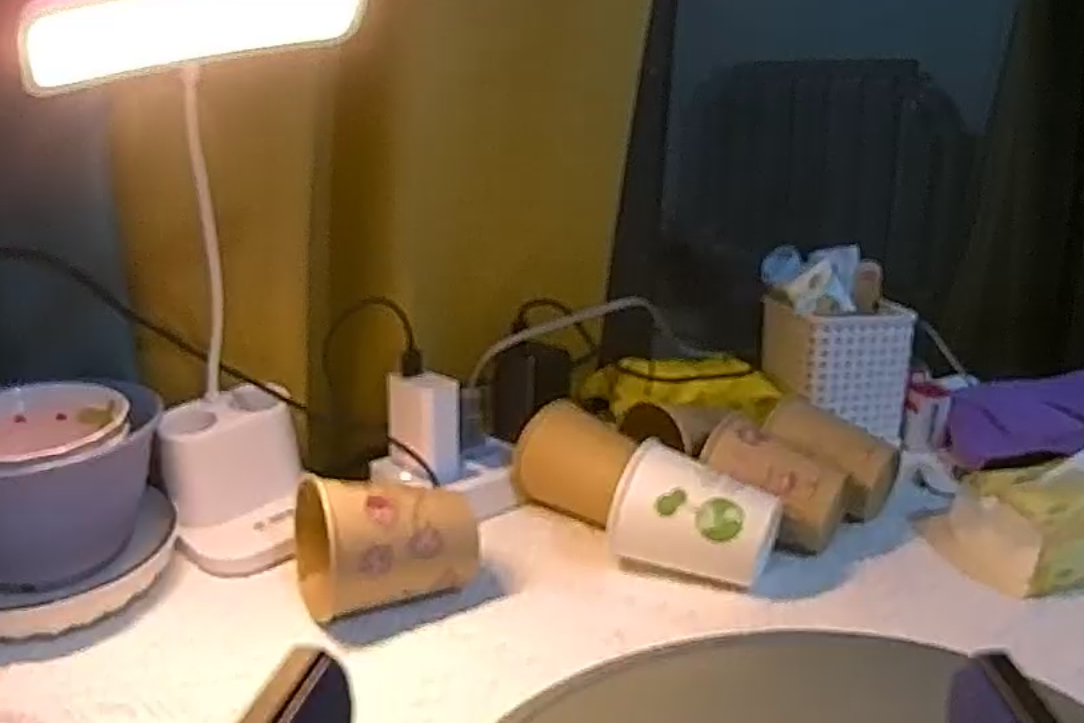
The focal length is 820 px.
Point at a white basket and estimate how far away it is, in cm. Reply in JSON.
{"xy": [844, 366], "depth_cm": 62.8}
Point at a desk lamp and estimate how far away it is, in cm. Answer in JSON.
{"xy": [230, 450], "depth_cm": 44.9}
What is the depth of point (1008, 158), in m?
1.078
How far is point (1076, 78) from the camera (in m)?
1.061
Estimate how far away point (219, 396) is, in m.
0.466
